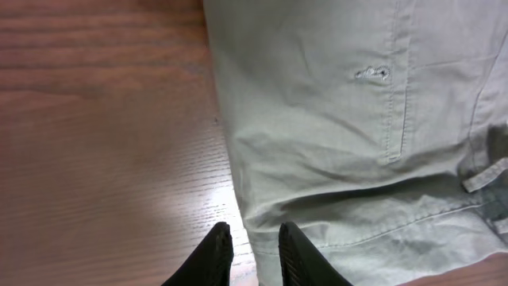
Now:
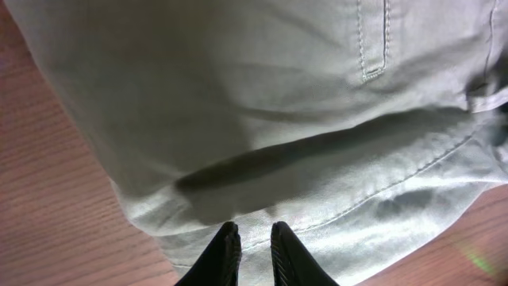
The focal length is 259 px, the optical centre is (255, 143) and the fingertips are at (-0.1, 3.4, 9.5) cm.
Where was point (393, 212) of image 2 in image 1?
[399, 249]
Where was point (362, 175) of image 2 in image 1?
[378, 216]
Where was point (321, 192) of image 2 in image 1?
[352, 222]
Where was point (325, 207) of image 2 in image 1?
[354, 233]
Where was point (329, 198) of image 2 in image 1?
[356, 227]
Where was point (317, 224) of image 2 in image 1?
[349, 243]
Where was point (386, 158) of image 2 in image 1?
[394, 208]
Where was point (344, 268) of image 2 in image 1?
[360, 281]
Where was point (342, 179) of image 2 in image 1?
[365, 216]
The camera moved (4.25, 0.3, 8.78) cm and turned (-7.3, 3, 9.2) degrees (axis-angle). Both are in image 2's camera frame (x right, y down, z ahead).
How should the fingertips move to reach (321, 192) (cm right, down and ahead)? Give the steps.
Match in image 1: (352, 222)
Lens distortion: small
Corrected for the turn = (352, 222) rotated by (7.3, -3, -9.2) degrees = (343, 172)
Parallax in x = 343 - 321 = 22 px
Pixels from centre = 343 - 255 = 88 px
Depth = (focal length * move right - pixels from centre * move ahead) / parallax = (259 * 4.25 - 88 * 8.78) / 22 = (1100.75 - 772.64) / 22 = 328.11 / 22 = 14.9 cm
Right of the camera = (x - centre x) * depth / focal length = (321 - 255) * 14.9 / 259 = 3.8 cm
Down from the camera = (y - centre y) * depth / focal length = (192 - 143) * 14.9 / 259 = 2.8 cm
From the fingertips = (right, down, depth) - fingertips = (3.8, 2.8, 14.9) - (-0.1, 3.4, 9.5) = (3.9, -0.6, 5.4) cm
Is that point where the fingertips would close? no
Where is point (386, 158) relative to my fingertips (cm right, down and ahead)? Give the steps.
Match in image 1: (394, 208)
Lens distortion: small
Corrected for the turn = (394, 208) rotated by (7.3, -3, -9.2) degrees = (380, 152)
Parallax in x = 380 - 386 = -6 px, too small to triangulate
Depth by eye: about 15.5 cm
Right of the camera = (x - centre x) * depth / focal length = (386 - 255) * 15.5 / 259 = 7.8 cm
Down from the camera = (y - centre y) * depth / focal length = (158 - 143) * 15.5 / 259 = 0.9 cm
From the fingertips = (right, down, depth) - fingertips = (7.8, 0.9, 15.5) - (-0.1, 3.4, 9.5) = (7.9, -2.5, 6.0) cm
Is that point where the fingertips would close? no
